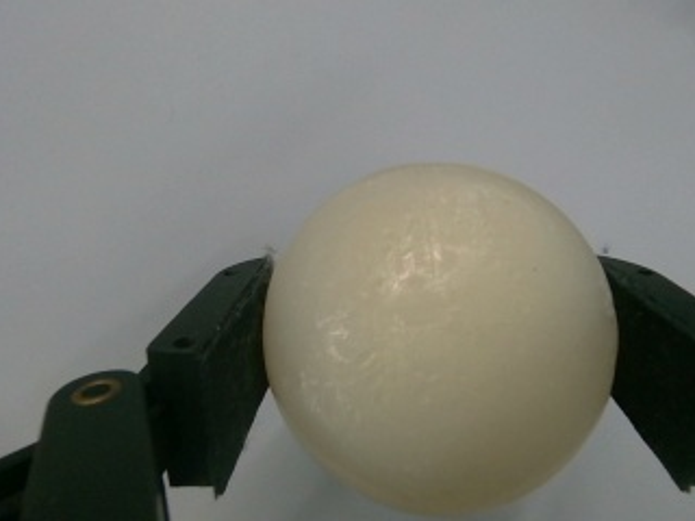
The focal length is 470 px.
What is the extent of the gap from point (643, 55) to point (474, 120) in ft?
0.306

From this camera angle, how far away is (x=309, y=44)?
22.3 centimetres

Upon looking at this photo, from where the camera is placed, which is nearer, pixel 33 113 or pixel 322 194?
pixel 322 194

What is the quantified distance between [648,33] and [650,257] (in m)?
0.123

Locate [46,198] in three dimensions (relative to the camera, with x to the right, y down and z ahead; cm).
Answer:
(-11.8, -2.4, 19.4)

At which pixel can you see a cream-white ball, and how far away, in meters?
(439, 335), 0.071 meters

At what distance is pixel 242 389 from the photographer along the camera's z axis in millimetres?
80

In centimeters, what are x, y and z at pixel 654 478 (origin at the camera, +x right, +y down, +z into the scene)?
(9.4, 6.7, 13.6)

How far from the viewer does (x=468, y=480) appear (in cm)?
6.9

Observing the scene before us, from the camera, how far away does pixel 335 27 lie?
0.747ft

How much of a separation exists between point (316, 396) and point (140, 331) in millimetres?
115

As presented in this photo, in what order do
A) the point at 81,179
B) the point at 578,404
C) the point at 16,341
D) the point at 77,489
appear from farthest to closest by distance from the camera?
the point at 81,179 → the point at 16,341 → the point at 578,404 → the point at 77,489

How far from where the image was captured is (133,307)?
172 millimetres

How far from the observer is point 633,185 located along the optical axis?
182 mm

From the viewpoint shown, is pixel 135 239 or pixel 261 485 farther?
pixel 135 239

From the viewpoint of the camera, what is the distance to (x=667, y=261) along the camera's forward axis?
0.549ft

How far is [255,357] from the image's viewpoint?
0.277 feet

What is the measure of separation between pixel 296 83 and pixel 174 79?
55 millimetres
